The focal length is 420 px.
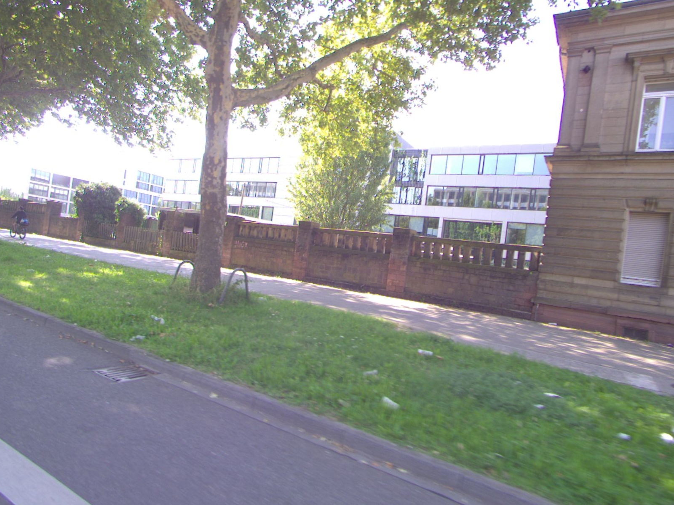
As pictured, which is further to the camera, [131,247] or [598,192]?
[131,247]

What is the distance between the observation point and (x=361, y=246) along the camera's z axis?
1723 centimetres

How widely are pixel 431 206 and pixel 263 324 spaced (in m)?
46.3

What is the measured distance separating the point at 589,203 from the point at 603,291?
2642 mm

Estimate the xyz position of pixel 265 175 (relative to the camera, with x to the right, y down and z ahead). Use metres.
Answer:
(-11.23, -11.66, 66.42)

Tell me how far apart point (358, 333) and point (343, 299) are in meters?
5.98

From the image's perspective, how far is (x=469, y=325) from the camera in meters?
10.8

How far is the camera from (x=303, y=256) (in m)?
18.4

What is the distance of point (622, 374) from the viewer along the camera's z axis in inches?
279

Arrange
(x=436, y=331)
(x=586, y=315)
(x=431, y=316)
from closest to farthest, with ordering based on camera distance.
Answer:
(x=436, y=331) → (x=431, y=316) → (x=586, y=315)

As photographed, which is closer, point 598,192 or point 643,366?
point 643,366

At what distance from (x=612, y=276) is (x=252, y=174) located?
61160mm

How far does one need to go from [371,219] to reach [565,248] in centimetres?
2018

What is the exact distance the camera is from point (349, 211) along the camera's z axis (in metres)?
35.1

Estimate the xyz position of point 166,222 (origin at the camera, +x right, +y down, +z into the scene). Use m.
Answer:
(-9.56, -1.62, 23.70)

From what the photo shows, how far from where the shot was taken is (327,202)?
107ft

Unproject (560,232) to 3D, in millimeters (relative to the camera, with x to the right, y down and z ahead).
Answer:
(7167, -631, 13156)

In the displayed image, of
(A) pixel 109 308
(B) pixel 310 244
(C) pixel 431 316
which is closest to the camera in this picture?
(A) pixel 109 308

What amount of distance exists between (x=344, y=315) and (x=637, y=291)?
9.08 m

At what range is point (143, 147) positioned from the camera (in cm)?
2250

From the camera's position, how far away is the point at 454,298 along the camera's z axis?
14862 millimetres

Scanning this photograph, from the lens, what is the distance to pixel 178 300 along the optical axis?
28.0 ft
